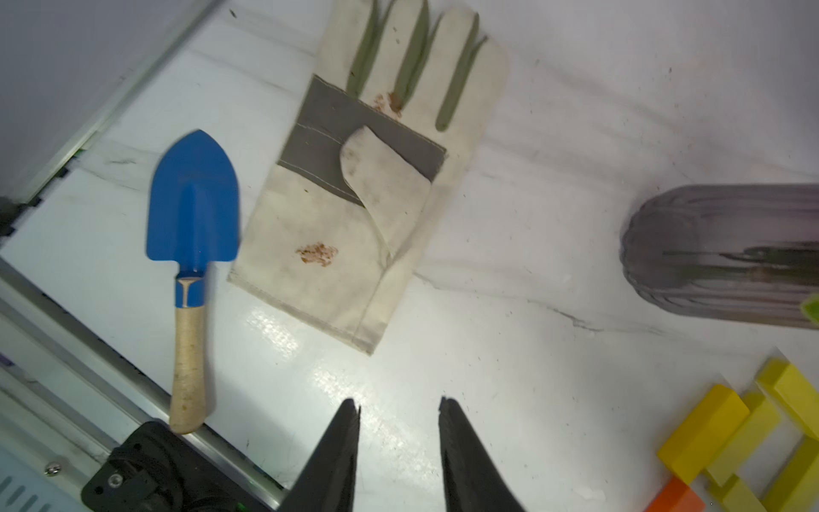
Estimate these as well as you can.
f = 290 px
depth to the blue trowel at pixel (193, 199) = 217 mm
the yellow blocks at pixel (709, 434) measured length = 94 mm
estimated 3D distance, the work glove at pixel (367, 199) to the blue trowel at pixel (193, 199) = 131 mm
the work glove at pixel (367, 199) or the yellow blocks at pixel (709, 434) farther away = The yellow blocks
